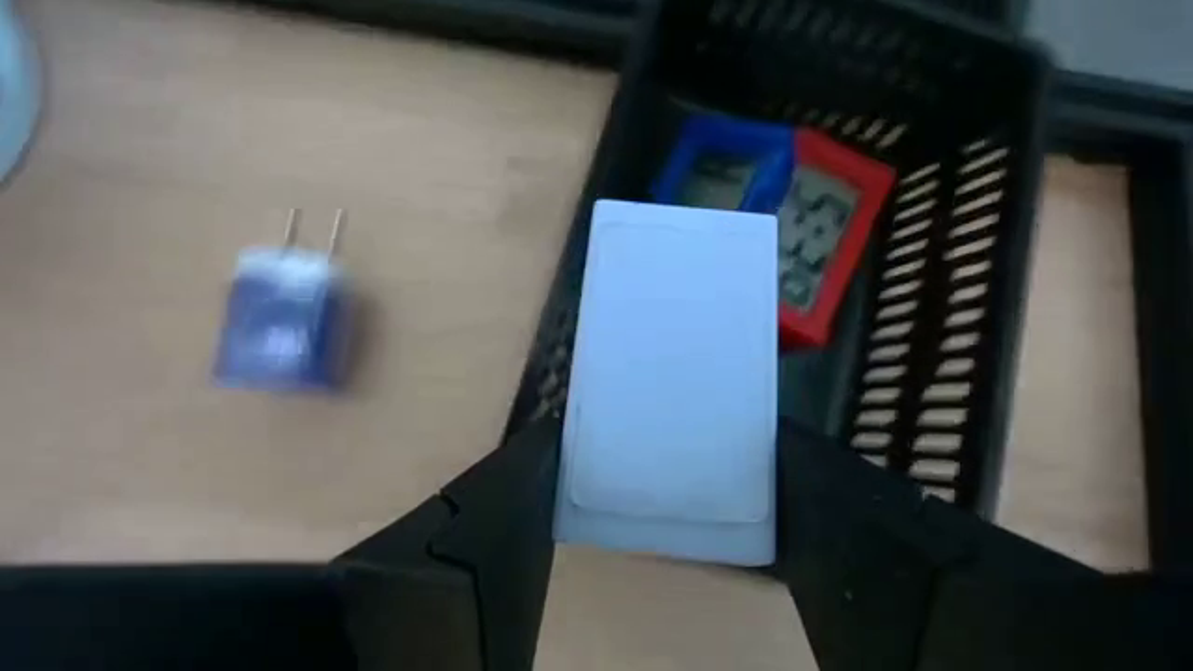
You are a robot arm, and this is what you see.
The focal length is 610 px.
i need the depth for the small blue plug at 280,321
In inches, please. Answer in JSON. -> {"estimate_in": 6.1}
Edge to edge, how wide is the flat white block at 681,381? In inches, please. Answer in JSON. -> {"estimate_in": 1.3}
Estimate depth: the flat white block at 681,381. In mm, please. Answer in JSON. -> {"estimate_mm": 98}
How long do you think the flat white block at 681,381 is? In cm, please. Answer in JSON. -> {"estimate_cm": 5.8}
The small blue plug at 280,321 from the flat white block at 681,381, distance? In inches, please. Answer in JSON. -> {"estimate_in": 4.4}
